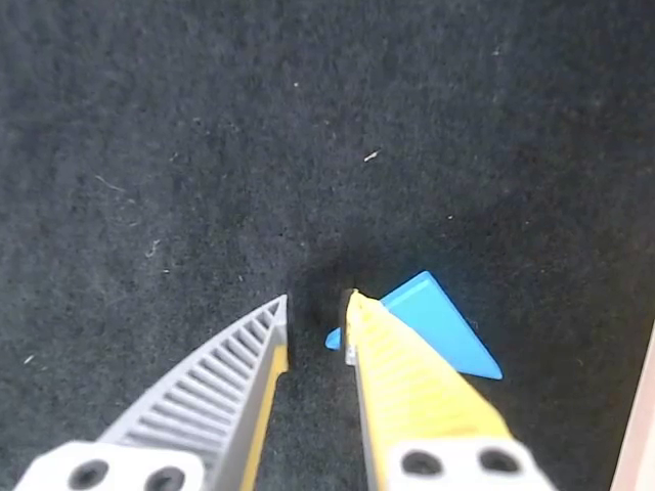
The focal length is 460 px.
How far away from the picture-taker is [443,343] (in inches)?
4.97

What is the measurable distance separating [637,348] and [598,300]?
0.019 m

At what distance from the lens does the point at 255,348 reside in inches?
4.13

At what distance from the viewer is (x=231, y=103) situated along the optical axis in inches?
4.87

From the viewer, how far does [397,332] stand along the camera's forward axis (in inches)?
4.23

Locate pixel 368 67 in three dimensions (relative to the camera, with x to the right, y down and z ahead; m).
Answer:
(0.014, -0.045, 0.121)

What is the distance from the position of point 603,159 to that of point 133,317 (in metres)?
0.136

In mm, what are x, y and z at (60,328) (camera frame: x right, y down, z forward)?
(-74, 26, 136)

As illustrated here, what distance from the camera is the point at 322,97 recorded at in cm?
12.3

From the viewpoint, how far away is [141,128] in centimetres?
12.5

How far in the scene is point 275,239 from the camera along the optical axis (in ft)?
0.425

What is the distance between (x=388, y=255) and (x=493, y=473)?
67 millimetres

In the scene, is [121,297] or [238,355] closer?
[238,355]

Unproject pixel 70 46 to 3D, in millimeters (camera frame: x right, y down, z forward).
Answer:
(-64, -51, 122)

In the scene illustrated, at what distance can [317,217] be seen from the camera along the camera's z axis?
0.128 metres

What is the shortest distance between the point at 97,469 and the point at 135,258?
7.0 centimetres

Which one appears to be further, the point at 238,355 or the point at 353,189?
the point at 353,189

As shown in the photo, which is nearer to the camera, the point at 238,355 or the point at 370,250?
the point at 238,355

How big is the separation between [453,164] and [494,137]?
1.2 centimetres

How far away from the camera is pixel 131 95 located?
0.406 ft

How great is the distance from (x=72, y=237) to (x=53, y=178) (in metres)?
0.017
